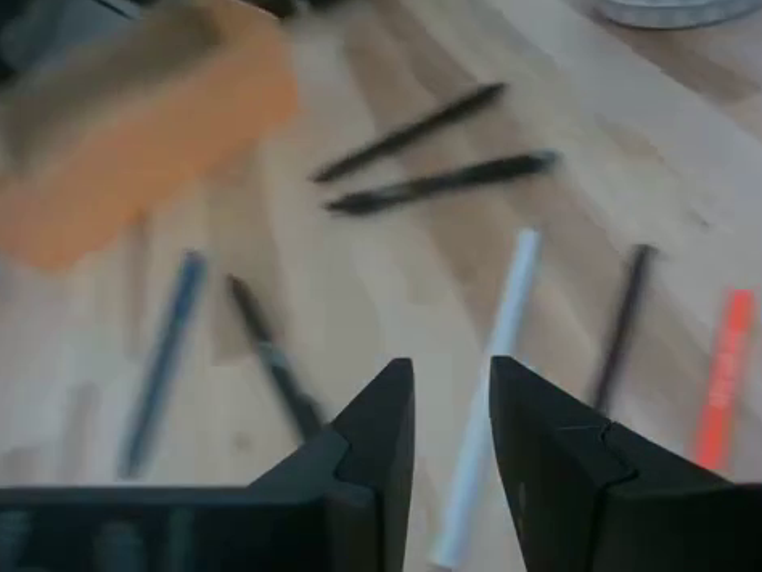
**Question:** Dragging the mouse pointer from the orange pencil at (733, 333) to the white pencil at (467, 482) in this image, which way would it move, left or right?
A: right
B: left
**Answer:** B

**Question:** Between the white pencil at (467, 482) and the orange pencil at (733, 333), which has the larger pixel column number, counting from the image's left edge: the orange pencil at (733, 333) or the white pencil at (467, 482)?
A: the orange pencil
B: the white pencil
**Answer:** A

